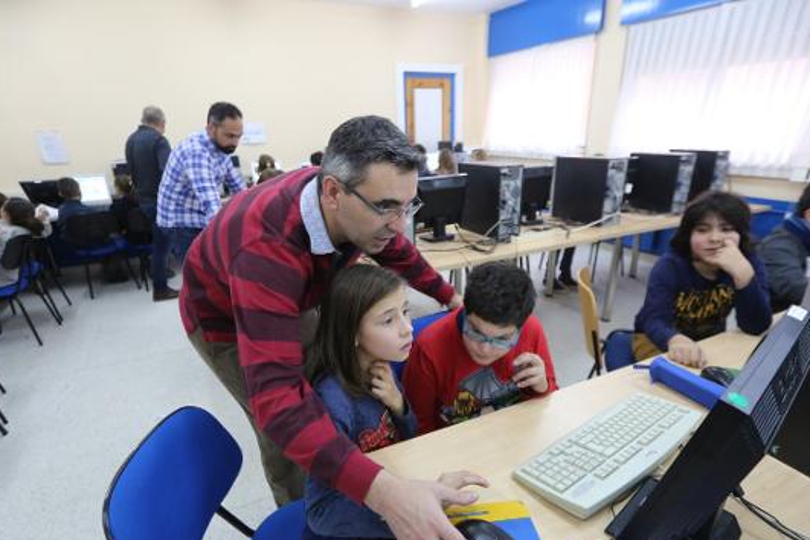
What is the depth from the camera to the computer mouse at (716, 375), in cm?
112.3
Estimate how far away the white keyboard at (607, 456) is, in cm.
85.8
